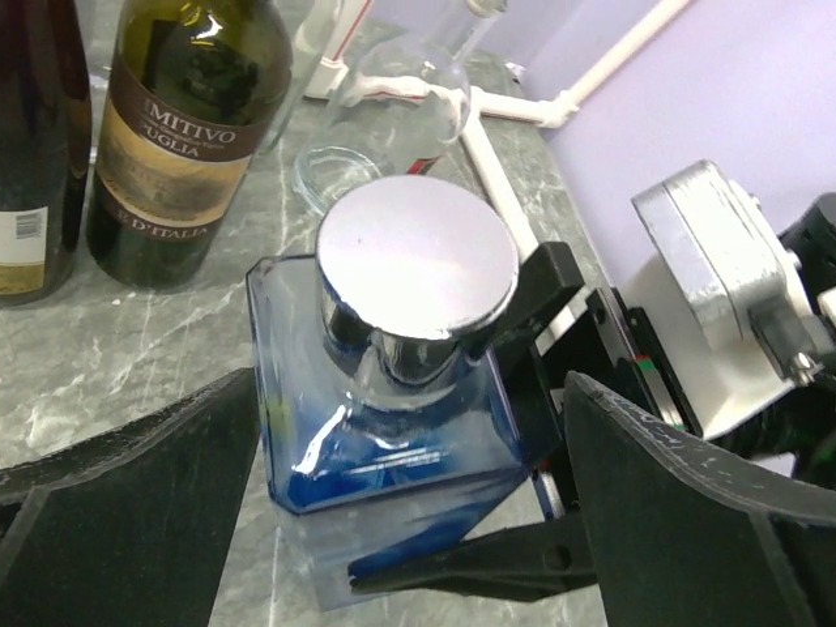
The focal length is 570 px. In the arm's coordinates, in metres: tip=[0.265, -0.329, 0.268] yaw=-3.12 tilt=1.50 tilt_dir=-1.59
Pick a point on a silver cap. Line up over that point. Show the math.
Silver cap: pixel (416, 254)
Spot straight below the gripper: (177, 546)
Error right in the image ≈ -0.026 m (as if seen from straight overhead; perspective puts the point's pixel right of the landing spot)
Error up in the image ≈ 0.003 m
Image right, in the arm's axes = (cos(yaw), sin(yaw)) = (cos(-3.12), sin(-3.12)) = (-1.000, -0.022)
Image up, in the arm's axes = (-sin(yaw), cos(yaw)) = (0.022, -1.000)
Move = error right × image right + error up × image up = -0.026 × (-1.000, -0.022) + 0.003 × (0.022, -1.000) = (0.026, -0.002) m
Goal = tip + move = (0.265, -0.329) + (0.026, -0.002) = (0.291, -0.331) m
Distance to move = √(0.026² + (-0.002)²) = 0.026 m
Lined up already (within 0.02 m)? 0.026 ≥ 0.02, so no
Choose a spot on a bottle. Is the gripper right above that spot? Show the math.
Bottle: pixel (200, 64)
Spot straight below the gripper: (177, 546)
Error right in the image ≈ -0.078 m (as if seen from straight overhead; perspective puts the point's pixel right of the landing spot)
Error up in the image ≈ 0.148 m
Image right, in the arm's axes = (cos(yaw), sin(yaw)) = (cos(-3.12), sin(-3.12)) = (-1.000, -0.022)
Image up, in the arm's axes = (-sin(yaw), cos(yaw)) = (0.022, -1.000)
Move = error right × image right + error up × image up = -0.078 × (-1.000, -0.022) + 0.148 × (0.022, -1.000) = (0.081, -0.146) m
Goal = tip + move = (0.265, -0.329) + (0.081, -0.146) = (0.346, -0.475) m
Distance to move = √(0.081² + (-0.146)²) = 0.167 m
Lined up (within 0.02 m)? 0.167 ≥ 0.02, so no
